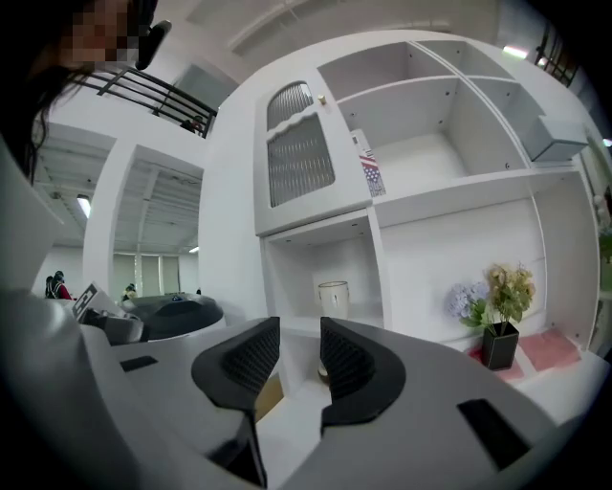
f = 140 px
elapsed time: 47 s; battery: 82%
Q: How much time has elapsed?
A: 47 seconds have elapsed.
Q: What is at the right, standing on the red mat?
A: Flowers in a dark pot
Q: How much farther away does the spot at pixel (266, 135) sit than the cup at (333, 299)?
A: The spot at pixel (266, 135) sits 3.0 inches further back.
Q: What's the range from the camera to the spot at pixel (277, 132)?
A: Looks like 15.2 inches.
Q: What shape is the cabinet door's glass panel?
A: Rectangular with an arched top
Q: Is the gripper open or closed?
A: The gripper is open.
